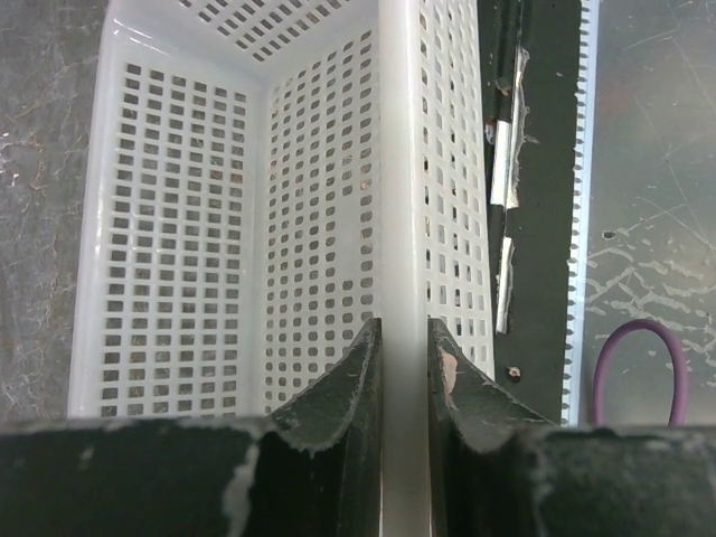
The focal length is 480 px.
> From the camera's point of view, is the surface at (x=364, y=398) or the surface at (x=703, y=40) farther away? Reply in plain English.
The surface at (x=703, y=40) sits farther back.
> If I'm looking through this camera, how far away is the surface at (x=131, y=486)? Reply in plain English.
Looks like 0.033 m.
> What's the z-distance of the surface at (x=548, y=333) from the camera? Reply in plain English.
Maybe 0.344 m.
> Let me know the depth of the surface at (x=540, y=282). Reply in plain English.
Estimated at 0.350 m.
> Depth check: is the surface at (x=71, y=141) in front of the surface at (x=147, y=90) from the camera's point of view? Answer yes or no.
no
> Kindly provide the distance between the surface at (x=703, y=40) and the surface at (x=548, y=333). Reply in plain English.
It comes to 0.293 m.
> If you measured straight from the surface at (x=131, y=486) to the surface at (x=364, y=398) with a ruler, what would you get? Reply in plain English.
Roughly 0.060 m.
